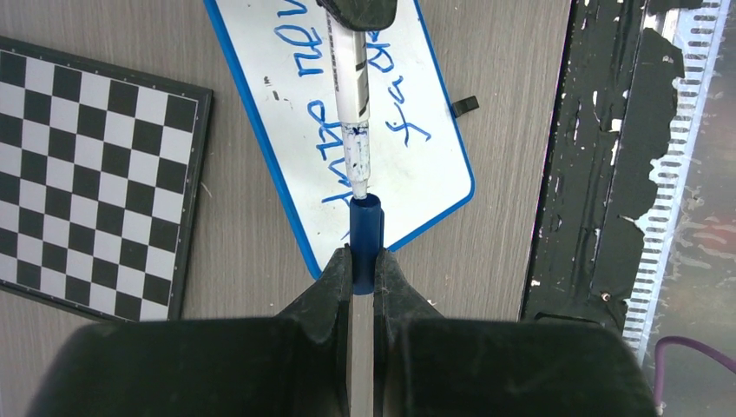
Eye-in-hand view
**Question:** Report the depth value at the spot at pixel (x=119, y=65). Measure in mm. Use a full sentence.
**Answer:** Looking through the camera, the spot at pixel (x=119, y=65) is about 432 mm away.

**Question:** Compute the norm of the vector from the spot at pixel (x=700, y=175) to the spot at pixel (x=489, y=213). Measure in mm. Use a full sentence.
**Answer:** A straight line from the spot at pixel (x=700, y=175) to the spot at pixel (x=489, y=213) would be 202 mm long.

**Question:** Give the depth of the spot at pixel (x=122, y=115) relative to the camera. Measure in mm. Use a full sentence.
**Answer:** The distance from the camera to the spot at pixel (x=122, y=115) is 420 mm.

**Question:** Need to know if the spot at pixel (x=700, y=175) is further from the camera than the spot at pixel (x=253, y=294). Yes or no?
**Answer:** no

**Question:** Determine the distance from the spot at pixel (x=727, y=174) to the spot at pixel (x=253, y=294). Measure in mm. Use a full sentence.
**Answer:** The real-world distance between the spot at pixel (x=727, y=174) and the spot at pixel (x=253, y=294) is approximately 516 mm.

**Question:** From the spot at pixel (x=243, y=192), how far is the spot at pixel (x=122, y=115)? Measure in mm. Use a full sentence.
**Answer:** The spot at pixel (x=122, y=115) lies at a distance from the spot at pixel (x=243, y=192) of about 158 mm.

**Question:** What distance is the spot at pixel (x=243, y=192) from the camera at? Measure in mm. Use a full sentence.
**Answer:** The distance between the camera and the spot at pixel (x=243, y=192) comes out to 438 mm.

